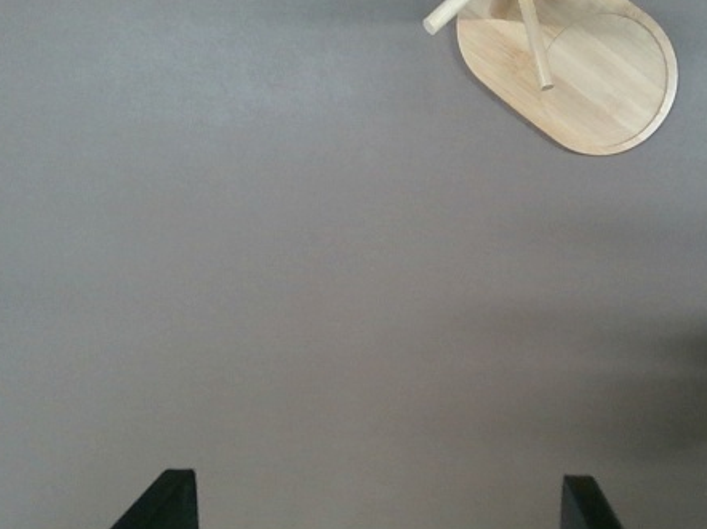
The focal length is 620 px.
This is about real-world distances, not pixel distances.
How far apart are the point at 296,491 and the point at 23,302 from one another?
349 millimetres

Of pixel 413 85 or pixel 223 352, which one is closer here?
pixel 413 85

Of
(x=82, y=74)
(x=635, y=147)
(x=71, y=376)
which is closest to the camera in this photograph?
(x=635, y=147)

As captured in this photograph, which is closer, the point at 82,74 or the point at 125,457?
the point at 82,74

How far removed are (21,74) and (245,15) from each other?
0.225 meters

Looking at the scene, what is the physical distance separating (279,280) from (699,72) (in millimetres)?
452

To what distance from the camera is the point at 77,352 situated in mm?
683

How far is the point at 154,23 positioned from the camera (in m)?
0.603

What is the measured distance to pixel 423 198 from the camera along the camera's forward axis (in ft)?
1.986

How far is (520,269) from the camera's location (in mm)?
607

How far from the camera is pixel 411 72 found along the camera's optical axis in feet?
1.910

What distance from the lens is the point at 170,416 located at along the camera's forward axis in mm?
686

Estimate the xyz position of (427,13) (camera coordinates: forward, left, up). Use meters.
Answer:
(0.569, -0.069, 0.231)

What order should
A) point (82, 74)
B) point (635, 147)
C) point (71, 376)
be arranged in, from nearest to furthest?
point (635, 147) → point (82, 74) → point (71, 376)

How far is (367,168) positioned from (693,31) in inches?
12.97

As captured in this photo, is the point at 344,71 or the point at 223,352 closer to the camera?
the point at 344,71

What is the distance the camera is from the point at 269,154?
2.016 feet

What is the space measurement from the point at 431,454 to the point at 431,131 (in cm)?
33.9

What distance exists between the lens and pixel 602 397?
24.53 inches

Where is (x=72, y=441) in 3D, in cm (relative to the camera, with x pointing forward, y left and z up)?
(70.6, 30.5, -19.4)

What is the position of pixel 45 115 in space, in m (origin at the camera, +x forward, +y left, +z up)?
(0.634, 0.296, 0.144)

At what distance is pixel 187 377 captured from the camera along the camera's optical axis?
67.4cm

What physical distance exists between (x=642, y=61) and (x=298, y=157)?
335 mm
